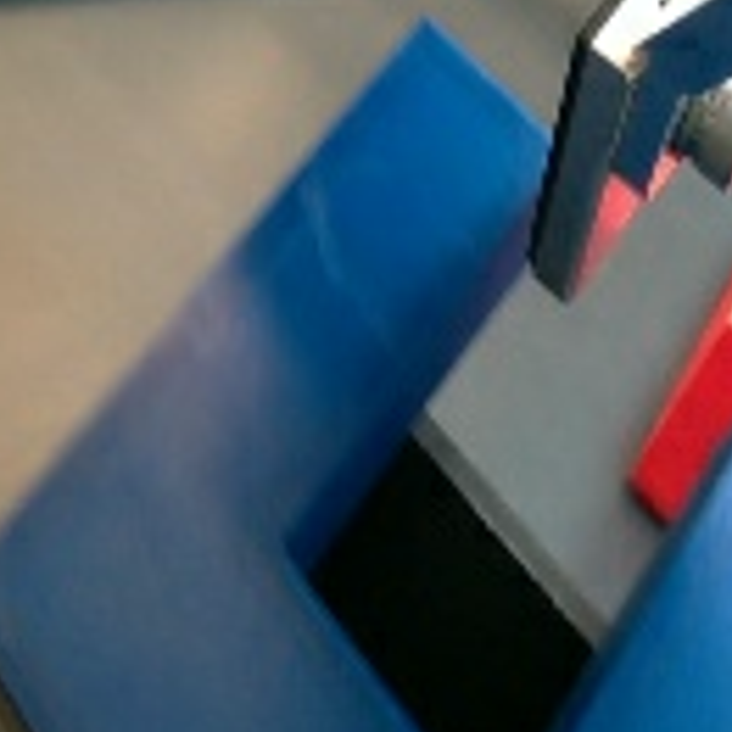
- In this picture, how far from the camera is the spot at pixel x=304, y=488 (centimeters)?
- 12cm
- In this picture, how far from the camera is the spot at pixel x=433, y=254 (centimeters)?
- 13cm
- In this picture, how far from the camera is the spot at pixel x=343, y=382 (centimeters)?
- 13cm
- In this picture, how far from the camera is the spot at pixel x=634, y=729 (centimeters)?
- 11cm
- In this picture, how far from the camera is the spot at pixel x=371, y=304 (centimeters)?
- 13cm
- In this picture, how far from the camera is the spot at pixel x=583, y=399 (centimeters)?
- 29cm
- Does the spot at pixel x=142, y=673 lie beyond 6cm of the camera?
- yep
